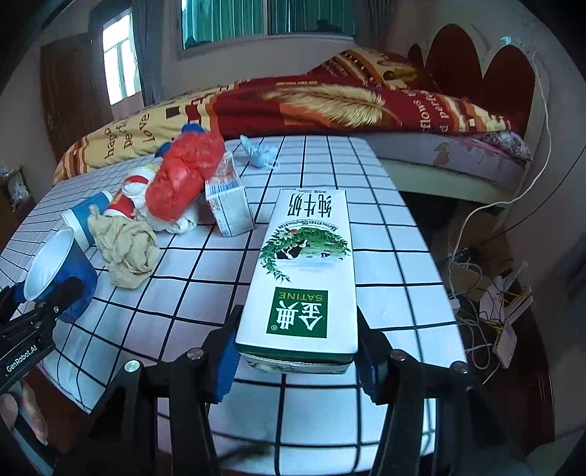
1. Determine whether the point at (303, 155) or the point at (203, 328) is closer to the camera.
The point at (203, 328).
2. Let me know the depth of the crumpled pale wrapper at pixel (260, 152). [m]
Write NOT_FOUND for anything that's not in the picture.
Approx. 0.309m.
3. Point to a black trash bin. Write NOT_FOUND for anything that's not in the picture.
NOT_FOUND
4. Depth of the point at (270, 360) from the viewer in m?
Approx. 0.092m.
